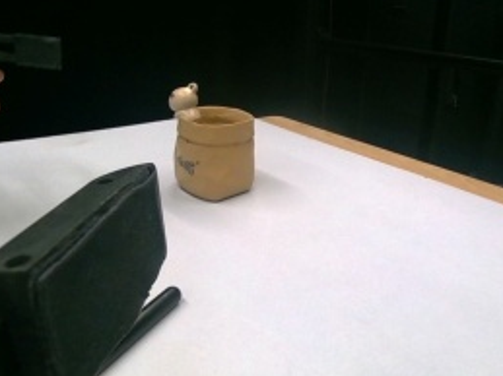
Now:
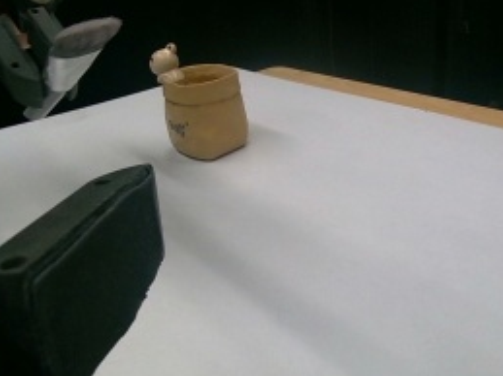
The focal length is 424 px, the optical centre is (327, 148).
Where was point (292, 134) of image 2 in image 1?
[296, 185]
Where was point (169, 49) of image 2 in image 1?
[191, 88]
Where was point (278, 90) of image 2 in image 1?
[281, 139]
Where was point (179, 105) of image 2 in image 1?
[192, 143]
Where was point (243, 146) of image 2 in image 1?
[248, 191]
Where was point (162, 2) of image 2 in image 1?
[168, 40]
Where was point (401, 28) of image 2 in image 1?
[392, 93]
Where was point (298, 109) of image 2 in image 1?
[301, 160]
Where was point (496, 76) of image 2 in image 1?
[476, 150]
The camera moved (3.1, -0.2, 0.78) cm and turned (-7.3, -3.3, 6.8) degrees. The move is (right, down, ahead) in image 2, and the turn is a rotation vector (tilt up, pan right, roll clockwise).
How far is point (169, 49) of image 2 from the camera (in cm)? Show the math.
Same point in image 1: (191, 88)
Lens distortion: small
Corrected for the turn = (191, 88) rotated by (7.3, 3.3, -6.8) degrees = (205, 49)
Shift in x = 205 - 169 = 36 px
Pixels from centre = 205 - 327 = -122 px
Depth = (focal length × move right - pixels from centre × move ahead) / shift = (424 × 3.1 - (-122) × 0.78) / 36 = (1314.4 - (-95.16)) / 36 = 1409.56 / 36 = 39.2 cm
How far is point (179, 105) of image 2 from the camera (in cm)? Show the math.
Same point in image 1: (192, 143)
Lens distortion: small
Corrected for the turn = (192, 143) rotated by (7.3, 3.3, -6.8) degrees = (215, 104)
Shift in x = 215 - 179 = 36 px
Pixels from centre = 215 - 327 = -112 px
Depth = (focal length × move right - pixels from centre × move ahead) / shift = (424 × 3.1 - (-112) × 0.78) / 36 = (1314.4 - (-87.36)) / 36 = 1401.76 / 36 = 38.9 cm
